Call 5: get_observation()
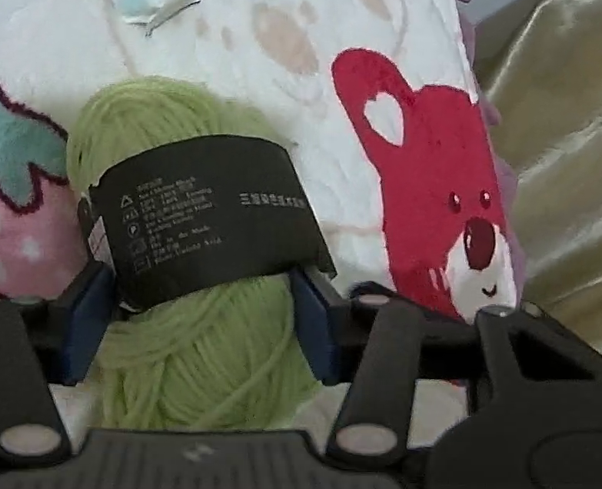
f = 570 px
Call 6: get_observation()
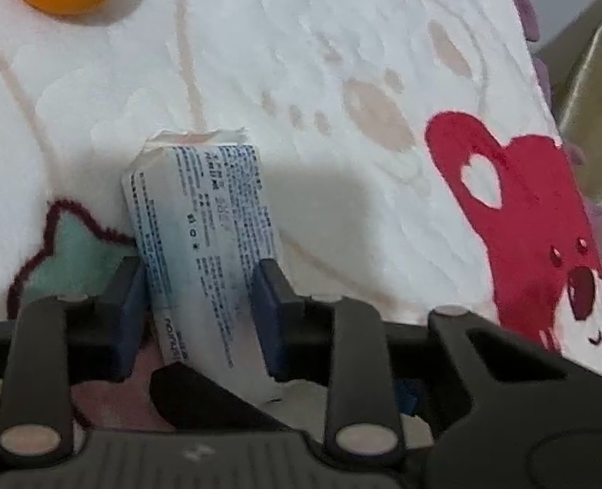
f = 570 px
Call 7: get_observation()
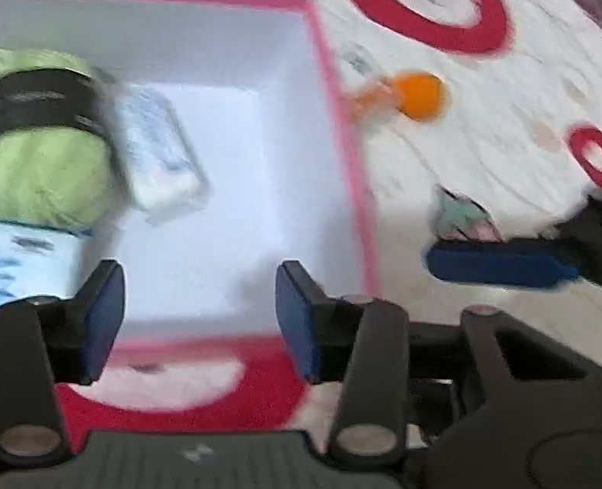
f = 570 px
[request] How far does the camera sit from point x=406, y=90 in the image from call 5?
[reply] Its depth is about 35.0 cm.
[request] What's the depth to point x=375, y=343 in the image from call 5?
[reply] Depth: 9.1 cm.
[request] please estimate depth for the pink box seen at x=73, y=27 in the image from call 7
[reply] About 32.0 cm.
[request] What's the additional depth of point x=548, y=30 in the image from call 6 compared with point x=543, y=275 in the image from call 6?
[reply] About 48.1 cm.
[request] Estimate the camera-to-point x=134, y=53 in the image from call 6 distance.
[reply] Its depth is about 18.4 cm.
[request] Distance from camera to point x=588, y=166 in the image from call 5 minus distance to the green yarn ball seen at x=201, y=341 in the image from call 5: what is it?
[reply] Around 58.2 cm deeper.
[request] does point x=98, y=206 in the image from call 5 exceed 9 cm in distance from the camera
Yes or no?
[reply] Yes.
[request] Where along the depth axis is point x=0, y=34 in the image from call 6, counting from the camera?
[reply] It's 15.2 cm away.
